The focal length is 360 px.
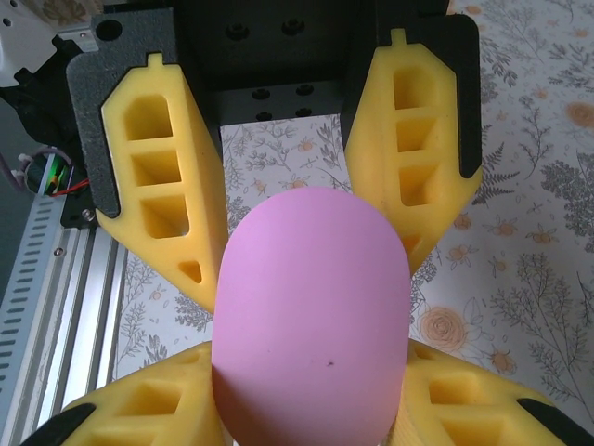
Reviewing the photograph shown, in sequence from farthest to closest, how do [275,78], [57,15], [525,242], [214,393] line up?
[57,15], [525,242], [275,78], [214,393]

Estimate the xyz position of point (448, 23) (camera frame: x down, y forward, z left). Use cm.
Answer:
(-4.8, 8.7, -3.6)

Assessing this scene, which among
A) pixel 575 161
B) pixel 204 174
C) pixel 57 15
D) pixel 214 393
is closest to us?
pixel 214 393

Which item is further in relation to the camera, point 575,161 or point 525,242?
point 575,161

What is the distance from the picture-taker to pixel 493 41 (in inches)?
20.05

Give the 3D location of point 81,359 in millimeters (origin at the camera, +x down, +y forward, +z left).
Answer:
(131, 344, 210)

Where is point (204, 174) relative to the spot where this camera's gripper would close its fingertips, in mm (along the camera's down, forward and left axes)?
(-48, 0, 26)

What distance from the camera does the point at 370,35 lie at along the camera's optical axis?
9.0 centimetres

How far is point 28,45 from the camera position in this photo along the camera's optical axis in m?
0.320

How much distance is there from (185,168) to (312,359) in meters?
0.052

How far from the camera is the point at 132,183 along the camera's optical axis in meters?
0.086

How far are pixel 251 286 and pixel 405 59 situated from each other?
64 mm

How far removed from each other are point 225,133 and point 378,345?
435 millimetres

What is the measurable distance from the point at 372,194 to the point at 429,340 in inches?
10.69

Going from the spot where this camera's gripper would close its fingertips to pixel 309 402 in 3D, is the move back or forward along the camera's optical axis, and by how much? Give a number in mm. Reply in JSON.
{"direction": "back", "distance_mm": 24}

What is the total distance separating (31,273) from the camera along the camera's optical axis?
0.392m

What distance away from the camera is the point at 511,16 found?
1.744 feet

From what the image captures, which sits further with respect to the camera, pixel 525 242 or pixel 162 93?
pixel 525 242

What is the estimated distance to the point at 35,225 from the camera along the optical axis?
0.423 meters

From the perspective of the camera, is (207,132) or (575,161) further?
(575,161)

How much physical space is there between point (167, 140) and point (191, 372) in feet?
0.171

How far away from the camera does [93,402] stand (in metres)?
0.064

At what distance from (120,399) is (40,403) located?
0.358 metres

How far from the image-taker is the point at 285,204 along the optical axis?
0.244 feet

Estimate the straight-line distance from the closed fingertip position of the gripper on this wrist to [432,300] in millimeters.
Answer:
280

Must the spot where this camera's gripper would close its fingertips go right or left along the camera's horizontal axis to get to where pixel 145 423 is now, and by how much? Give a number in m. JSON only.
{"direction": "left", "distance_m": 0.026}

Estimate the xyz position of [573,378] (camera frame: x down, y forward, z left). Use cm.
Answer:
(13.1, 30.1, -22.9)
